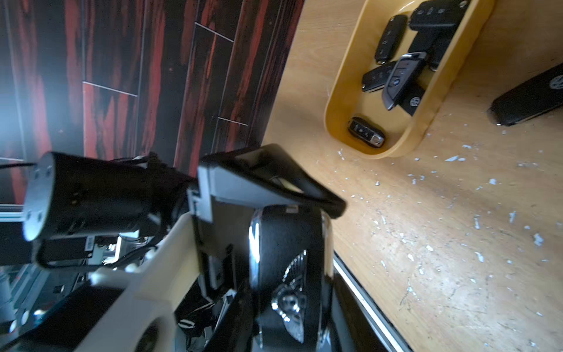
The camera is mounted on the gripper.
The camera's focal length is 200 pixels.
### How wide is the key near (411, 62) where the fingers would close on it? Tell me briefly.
Close to 32 mm.

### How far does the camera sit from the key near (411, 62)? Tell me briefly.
Its depth is about 282 mm.

